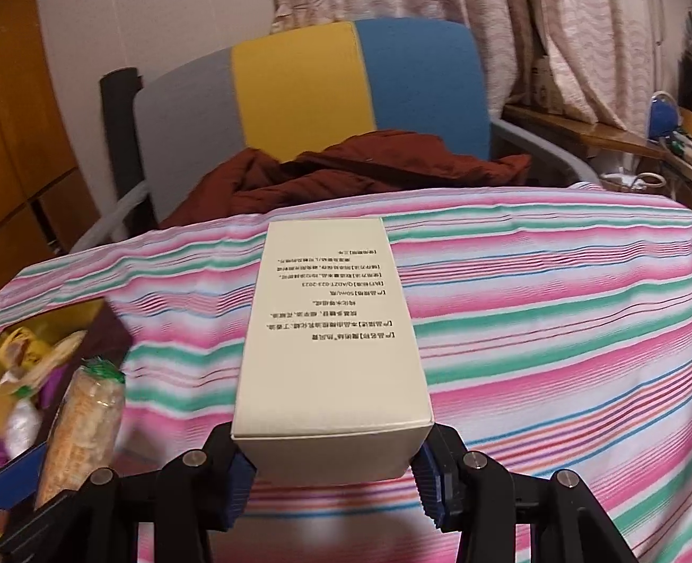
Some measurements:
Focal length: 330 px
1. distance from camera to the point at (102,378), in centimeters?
About 9.6 cm
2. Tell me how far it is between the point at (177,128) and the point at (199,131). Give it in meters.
About 0.080 m
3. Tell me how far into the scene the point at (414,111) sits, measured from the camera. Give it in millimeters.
About 857 mm
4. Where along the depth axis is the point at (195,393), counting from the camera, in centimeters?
About 21.6 cm
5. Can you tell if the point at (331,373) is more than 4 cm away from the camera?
Yes
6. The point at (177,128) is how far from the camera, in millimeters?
About 848 mm
